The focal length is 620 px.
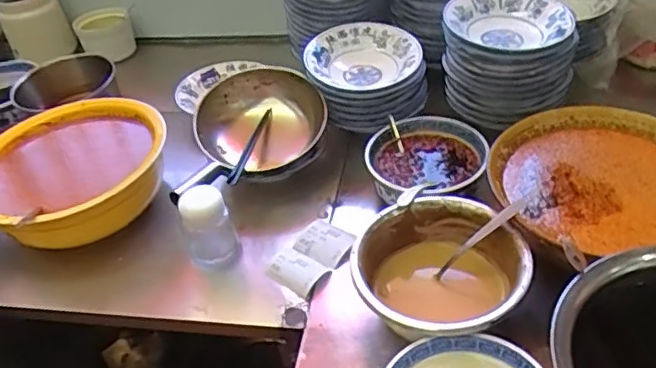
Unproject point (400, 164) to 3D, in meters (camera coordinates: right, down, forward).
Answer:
(0.111, -0.030, 0.945)

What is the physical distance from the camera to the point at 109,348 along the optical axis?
3.681 ft

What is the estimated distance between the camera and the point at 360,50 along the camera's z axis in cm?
108.7

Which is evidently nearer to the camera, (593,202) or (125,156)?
(593,202)

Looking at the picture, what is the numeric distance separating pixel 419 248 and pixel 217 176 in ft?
1.08

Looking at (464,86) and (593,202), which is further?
(464,86)

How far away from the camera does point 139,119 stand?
107.5 cm

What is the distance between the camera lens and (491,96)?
1002mm

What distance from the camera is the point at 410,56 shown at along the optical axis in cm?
104.5

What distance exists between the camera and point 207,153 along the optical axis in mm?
982

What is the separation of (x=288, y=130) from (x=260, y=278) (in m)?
0.27

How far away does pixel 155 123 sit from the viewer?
1005 millimetres

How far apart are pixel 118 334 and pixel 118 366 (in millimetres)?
56

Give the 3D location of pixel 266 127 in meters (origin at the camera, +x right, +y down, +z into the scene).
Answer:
(-0.105, -0.096, 1.056)

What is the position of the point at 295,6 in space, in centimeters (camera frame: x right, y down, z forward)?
(-6.1, -33.2, 115.6)

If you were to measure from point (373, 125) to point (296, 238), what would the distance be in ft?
0.81

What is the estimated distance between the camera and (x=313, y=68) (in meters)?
1.05

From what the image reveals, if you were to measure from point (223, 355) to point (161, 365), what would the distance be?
0.380 ft

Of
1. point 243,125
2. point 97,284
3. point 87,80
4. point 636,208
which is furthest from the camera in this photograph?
point 87,80

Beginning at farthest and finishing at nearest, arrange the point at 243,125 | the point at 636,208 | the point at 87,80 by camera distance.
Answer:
the point at 87,80, the point at 243,125, the point at 636,208

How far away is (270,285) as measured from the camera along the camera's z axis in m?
0.86

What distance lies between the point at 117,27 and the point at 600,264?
3.840 feet

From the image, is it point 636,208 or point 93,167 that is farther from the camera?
point 93,167
